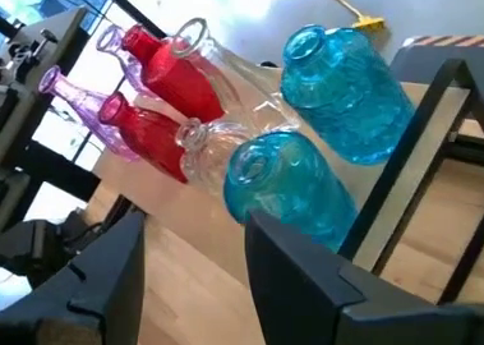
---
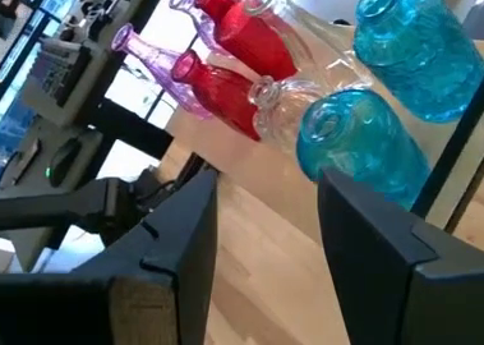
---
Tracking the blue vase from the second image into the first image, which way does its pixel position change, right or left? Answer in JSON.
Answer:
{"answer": "left"}
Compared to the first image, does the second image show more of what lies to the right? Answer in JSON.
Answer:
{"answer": "no"}
